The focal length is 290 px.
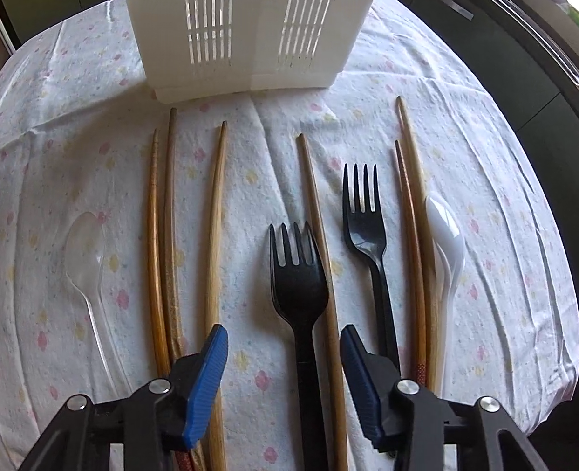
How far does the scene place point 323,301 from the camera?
13.4 centimetres

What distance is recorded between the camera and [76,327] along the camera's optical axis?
0.11 meters

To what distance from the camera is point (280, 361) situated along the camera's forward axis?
0.13m

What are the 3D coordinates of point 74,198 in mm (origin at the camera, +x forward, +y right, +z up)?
(136, -129, 25)

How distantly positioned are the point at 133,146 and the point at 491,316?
0.849 feet

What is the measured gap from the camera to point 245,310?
0.13 m

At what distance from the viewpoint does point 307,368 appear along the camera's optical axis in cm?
12.6

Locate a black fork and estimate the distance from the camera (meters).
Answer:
(302, 311), 0.131 meters

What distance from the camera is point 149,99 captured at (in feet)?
0.55

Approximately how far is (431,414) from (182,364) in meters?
0.08

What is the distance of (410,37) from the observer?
26.2 centimetres

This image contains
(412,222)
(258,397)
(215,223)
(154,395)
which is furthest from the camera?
(412,222)

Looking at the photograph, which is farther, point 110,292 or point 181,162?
point 181,162

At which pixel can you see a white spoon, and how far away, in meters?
[446,246], 0.153 meters

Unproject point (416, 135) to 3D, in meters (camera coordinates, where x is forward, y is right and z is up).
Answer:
(0.195, 0.096, 0.077)

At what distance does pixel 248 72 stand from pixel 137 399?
18.3 centimetres

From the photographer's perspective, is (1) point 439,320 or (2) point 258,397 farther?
(1) point 439,320

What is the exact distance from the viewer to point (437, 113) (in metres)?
0.21

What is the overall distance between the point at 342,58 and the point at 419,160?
8.7 centimetres

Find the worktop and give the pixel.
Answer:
(29, 246)

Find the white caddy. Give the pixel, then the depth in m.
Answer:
(248, 27), 0.128 m
